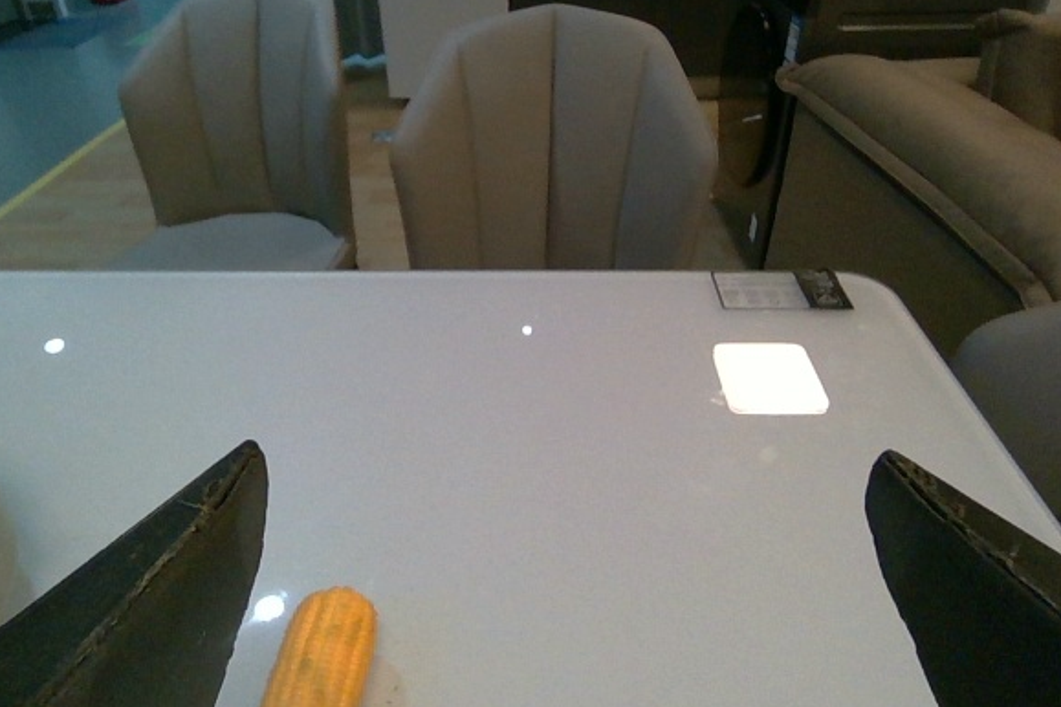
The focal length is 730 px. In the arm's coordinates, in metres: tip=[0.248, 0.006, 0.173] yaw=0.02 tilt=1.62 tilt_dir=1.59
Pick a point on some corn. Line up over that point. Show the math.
Corn: pixel (316, 691)
Where the gripper would land: below the image
Offset right in the image ≈ -0.115 m
Offset up in the image ≈ 0.160 m
Image right, in the arm's axes = (cos(yaw), sin(yaw)) = (cos(0.02), sin(0.02)) = (1.000, 0.020)
Image up, in the arm's axes = (-sin(yaw), cos(yaw)) = (-0.020, 1.000)
Move = offset right * image right + offset up * image up = -0.115 * (1.000, 0.020) + 0.160 * (-0.020, 1.000) = (-0.118, 0.158) m
New position = tip + move = (0.248, 0.006) + (-0.118, 0.158) = (0.130, 0.164) m
Distance to move = sqrt((-0.118)^2 + 0.158^2) = 0.197 m
Already lined up (within 0.02 m)? 0.197 >= 0.02, so no
